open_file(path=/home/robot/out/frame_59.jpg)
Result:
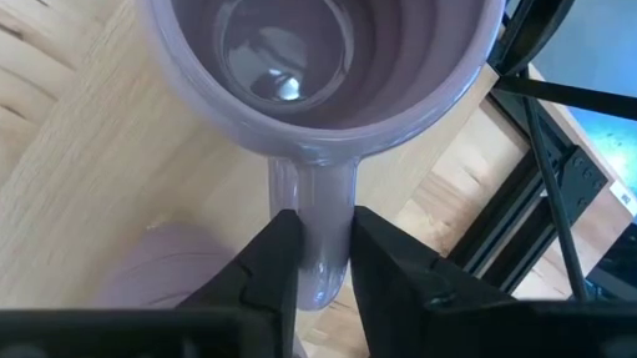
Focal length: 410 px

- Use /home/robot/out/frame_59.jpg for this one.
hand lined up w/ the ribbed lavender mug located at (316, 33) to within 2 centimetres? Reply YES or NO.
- NO.
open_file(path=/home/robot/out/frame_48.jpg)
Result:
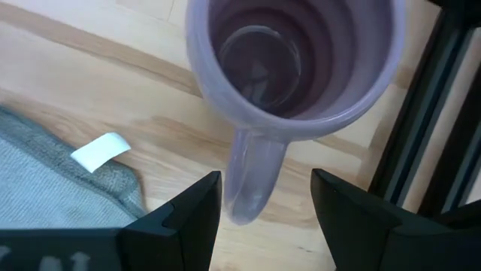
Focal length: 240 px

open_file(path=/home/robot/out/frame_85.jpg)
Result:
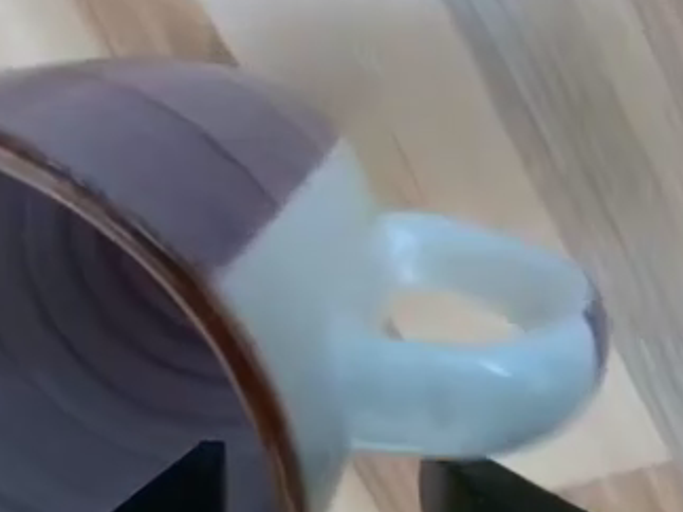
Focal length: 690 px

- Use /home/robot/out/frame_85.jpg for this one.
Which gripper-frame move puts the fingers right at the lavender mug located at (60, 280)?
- 5 centimetres to the left, 2 centimetres up and 4 centimetres forward.
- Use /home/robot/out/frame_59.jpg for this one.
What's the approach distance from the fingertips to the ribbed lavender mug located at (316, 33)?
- 6 centimetres.
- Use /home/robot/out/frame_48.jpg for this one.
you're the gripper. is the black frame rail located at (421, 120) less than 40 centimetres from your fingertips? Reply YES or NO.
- YES.
